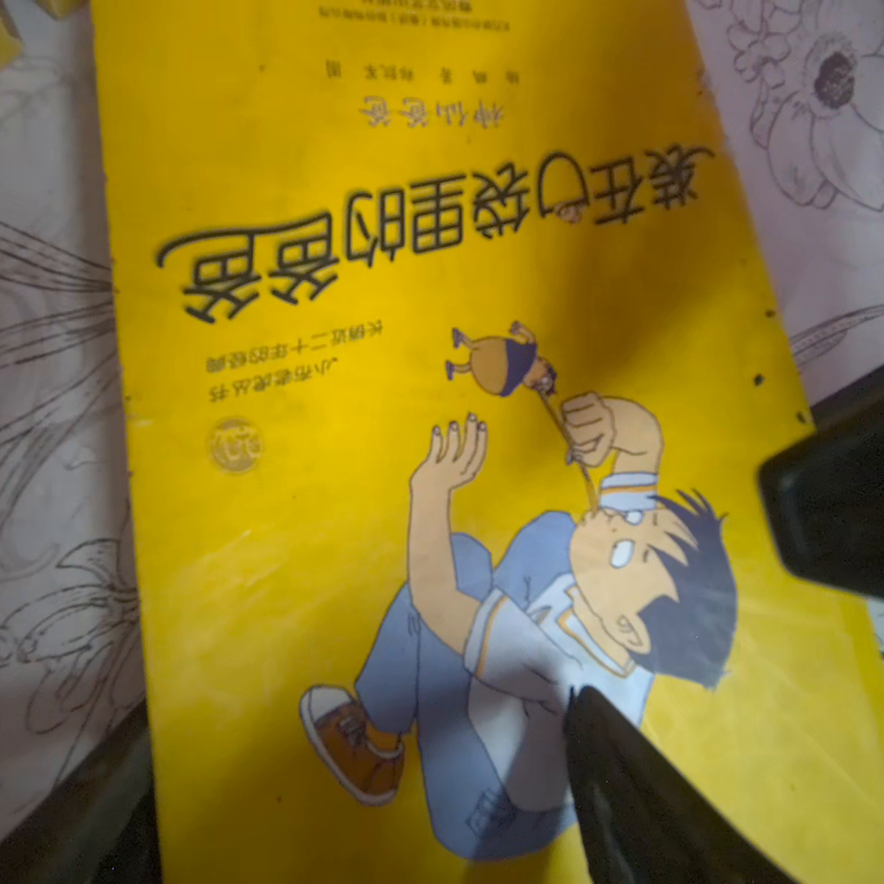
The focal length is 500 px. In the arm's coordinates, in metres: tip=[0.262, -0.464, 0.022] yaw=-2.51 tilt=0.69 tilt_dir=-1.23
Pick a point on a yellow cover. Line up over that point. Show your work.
Yellow cover: pixel (431, 222)
Going straight down, the gripper lands at: (372, 718)
Error right in the image ≈ 0.011 m
Error up in the image ≈ 0.093 m
Image right, in the arm's axes = (cos(yaw), sin(yaw)) = (cos(-2.51), sin(-2.51)) = (-0.807, -0.590)
Image up, in the arm's axes = (-sin(yaw), cos(yaw)) = (0.590, -0.807)
Move = error right * image right + error up * image up = 0.011 * (-0.807, -0.590) + 0.093 * (0.590, -0.807) = (0.046, -0.082) m
Goal = tip + move = (0.262, -0.464) + (0.046, -0.082) = (0.308, -0.546) m
Length of the move = sqrt(0.046^2 + (-0.082)^2) = 0.094 m
Lined up already (within 0.02 m)? 0.094 >= 0.02, so no
